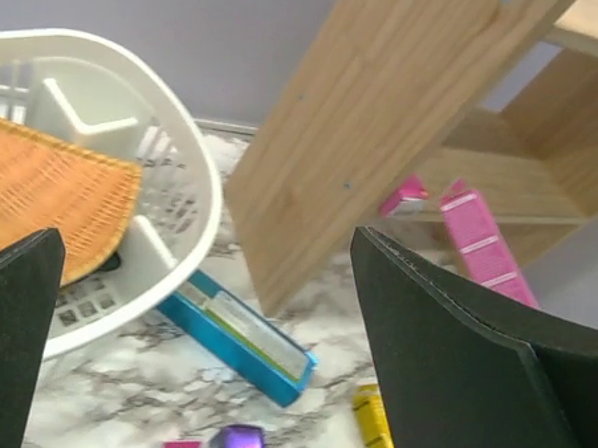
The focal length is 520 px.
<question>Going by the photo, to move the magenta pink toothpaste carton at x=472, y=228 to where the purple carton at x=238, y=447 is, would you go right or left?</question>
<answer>Left</answer>
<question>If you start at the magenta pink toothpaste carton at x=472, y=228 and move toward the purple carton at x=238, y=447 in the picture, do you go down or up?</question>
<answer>Down</answer>
